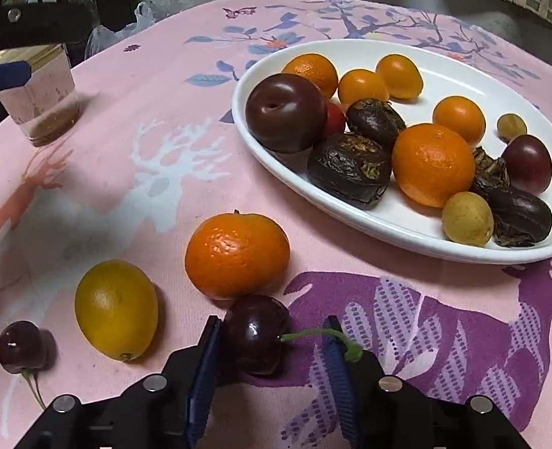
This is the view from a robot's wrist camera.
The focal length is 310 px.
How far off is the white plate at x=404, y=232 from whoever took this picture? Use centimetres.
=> 11.0
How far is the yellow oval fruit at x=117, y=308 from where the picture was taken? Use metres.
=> 0.103
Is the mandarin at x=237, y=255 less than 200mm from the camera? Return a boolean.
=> true
